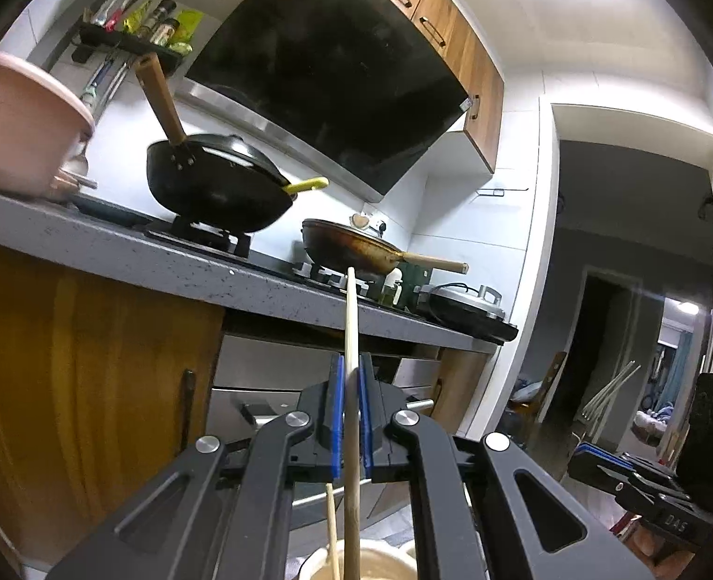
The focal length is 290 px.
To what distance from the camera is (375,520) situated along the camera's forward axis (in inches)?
31.54

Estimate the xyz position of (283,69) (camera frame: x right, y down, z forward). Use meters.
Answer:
(-0.211, -0.656, 0.650)

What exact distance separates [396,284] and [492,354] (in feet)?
1.591

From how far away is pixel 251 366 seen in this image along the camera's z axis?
363 millimetres

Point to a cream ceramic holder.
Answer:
(380, 567)

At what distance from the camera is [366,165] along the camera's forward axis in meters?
1.026

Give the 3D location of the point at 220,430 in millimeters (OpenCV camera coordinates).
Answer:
(-192, 199, 341)

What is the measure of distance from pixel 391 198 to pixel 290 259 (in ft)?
1.926

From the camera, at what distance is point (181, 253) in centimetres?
24.9

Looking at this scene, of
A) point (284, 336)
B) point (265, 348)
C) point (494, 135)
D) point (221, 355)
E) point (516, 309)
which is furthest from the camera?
point (494, 135)

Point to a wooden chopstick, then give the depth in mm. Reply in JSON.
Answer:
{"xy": [351, 323], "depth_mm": 147}

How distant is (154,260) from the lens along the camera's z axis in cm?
22.9

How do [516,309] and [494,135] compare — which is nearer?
[516,309]

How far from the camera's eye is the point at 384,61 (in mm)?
723

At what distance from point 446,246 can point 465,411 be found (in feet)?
2.463

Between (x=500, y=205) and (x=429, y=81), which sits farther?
(x=500, y=205)

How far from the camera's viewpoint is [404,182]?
4.410 feet

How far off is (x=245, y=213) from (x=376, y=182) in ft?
2.367

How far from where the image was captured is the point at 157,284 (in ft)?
0.774
